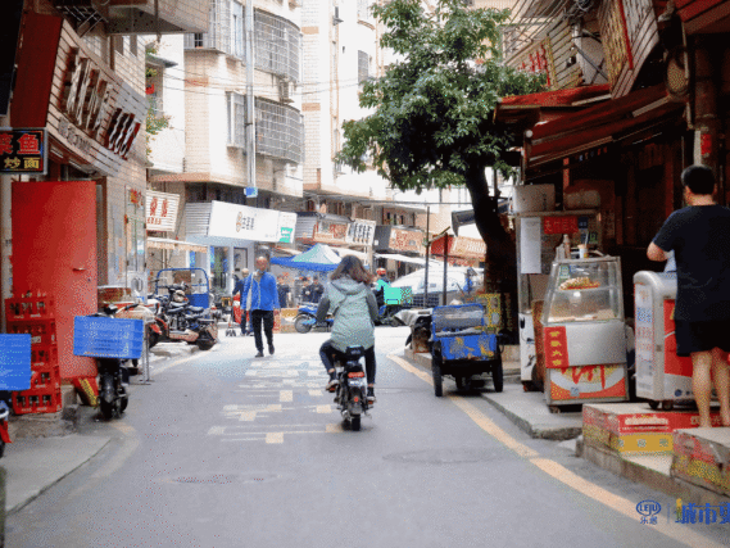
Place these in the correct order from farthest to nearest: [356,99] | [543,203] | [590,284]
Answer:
[356,99] → [543,203] → [590,284]

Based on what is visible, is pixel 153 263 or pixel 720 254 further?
pixel 153 263

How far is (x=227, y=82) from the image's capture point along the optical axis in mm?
35557

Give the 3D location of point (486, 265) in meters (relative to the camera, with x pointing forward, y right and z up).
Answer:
(18.55, 2.29, 0.17)

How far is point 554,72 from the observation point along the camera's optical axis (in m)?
17.3

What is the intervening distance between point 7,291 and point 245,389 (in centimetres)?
436

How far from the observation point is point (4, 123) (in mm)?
9949

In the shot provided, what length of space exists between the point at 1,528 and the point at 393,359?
645 inches

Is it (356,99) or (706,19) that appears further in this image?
(356,99)

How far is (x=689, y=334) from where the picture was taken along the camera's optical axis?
682 cm

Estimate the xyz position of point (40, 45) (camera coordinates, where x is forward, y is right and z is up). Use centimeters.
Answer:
(1079, -354, 249)

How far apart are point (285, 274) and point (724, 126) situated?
117 ft

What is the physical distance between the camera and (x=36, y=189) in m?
11.6

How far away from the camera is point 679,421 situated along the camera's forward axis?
7421 mm

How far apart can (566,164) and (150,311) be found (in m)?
6.95

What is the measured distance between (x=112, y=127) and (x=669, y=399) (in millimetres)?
10412

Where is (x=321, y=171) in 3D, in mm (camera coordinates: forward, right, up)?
(44448, -1960, 4611)

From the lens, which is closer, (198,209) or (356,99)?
(198,209)

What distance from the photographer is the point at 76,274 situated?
11.7 metres

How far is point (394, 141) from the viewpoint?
714 inches

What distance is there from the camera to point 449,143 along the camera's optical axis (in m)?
17.5

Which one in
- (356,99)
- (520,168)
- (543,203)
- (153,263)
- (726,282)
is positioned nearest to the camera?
(726,282)

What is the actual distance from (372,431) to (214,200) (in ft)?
86.8
